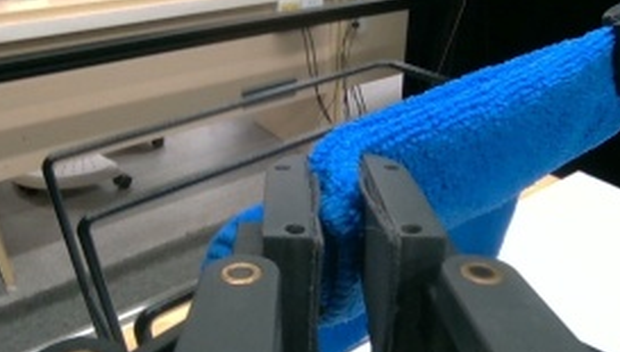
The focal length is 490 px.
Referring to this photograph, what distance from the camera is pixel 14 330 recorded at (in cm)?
121.2

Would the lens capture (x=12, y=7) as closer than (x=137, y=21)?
Yes

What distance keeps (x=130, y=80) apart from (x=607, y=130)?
1.335 metres

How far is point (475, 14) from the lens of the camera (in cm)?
151.6

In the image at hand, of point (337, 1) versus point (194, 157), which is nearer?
point (337, 1)

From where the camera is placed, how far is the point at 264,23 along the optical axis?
1137mm

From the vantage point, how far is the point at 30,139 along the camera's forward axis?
4.065 feet

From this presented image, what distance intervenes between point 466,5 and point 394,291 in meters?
1.565

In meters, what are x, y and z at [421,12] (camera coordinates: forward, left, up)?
(1.494, -0.332, 0.492)

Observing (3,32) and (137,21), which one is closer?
(3,32)

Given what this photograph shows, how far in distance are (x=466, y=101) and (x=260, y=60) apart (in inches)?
58.57

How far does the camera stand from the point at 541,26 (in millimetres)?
1497

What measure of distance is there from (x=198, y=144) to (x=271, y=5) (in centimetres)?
78.3

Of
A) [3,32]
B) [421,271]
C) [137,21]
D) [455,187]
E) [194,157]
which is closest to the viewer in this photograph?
[421,271]

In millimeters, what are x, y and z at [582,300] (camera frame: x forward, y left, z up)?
(499, -267, -123)

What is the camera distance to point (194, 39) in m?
1.037

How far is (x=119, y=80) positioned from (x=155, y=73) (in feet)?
0.343

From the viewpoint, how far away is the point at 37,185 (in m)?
1.674

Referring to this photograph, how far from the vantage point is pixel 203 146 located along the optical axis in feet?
6.672

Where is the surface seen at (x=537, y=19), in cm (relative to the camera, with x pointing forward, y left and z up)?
(150.0, -67.6, 46.9)

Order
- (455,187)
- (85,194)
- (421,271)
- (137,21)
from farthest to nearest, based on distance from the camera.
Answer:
(85,194) → (137,21) → (455,187) → (421,271)

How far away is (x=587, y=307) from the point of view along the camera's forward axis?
0.491 m

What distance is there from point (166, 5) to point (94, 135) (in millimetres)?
409
